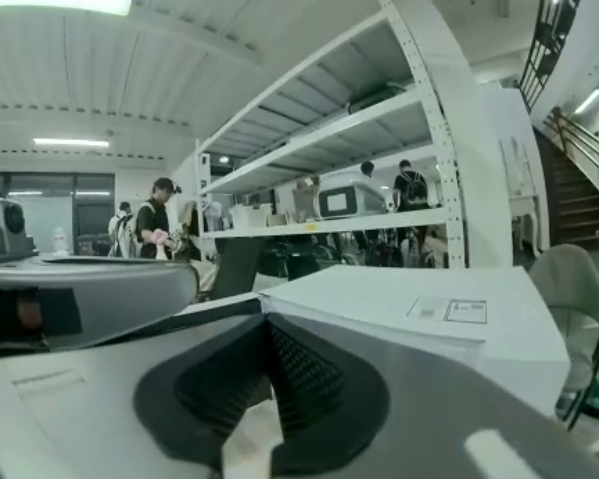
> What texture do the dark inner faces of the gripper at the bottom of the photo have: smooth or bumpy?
Bumpy
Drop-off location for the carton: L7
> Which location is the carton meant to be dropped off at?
The carton should be dropped off at L7.
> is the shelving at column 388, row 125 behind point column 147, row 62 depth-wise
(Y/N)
N
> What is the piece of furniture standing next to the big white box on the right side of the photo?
A chair
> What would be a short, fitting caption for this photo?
Gripper's view of a busy indoor workspace
